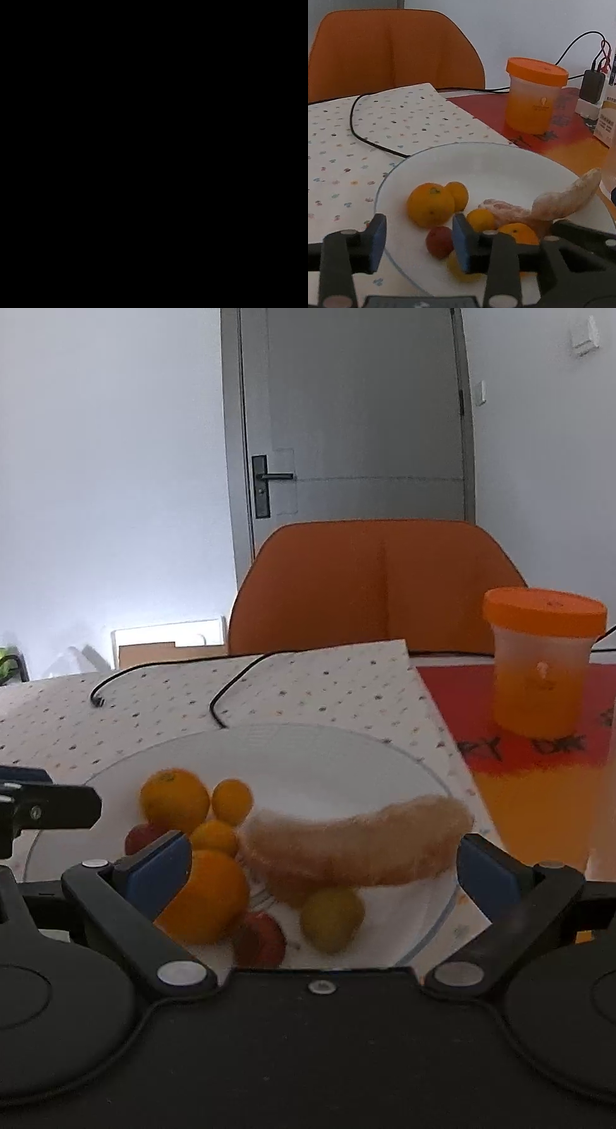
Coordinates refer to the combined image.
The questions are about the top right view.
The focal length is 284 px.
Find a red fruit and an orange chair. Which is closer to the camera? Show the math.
Red fruit: at (439, 241), depth ≈ 20.1 cm
Orange chair: at (393, 52), depth ≈ 70.8 cm
Comparison: 20.1 < 70.8
Closer: red fruit
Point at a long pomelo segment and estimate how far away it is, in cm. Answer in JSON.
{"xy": [567, 199], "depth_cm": 20.5}
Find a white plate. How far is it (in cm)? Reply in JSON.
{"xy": [499, 162], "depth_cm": 29.3}
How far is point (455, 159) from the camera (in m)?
0.287
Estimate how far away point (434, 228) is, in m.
0.217
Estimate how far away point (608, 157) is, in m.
0.292
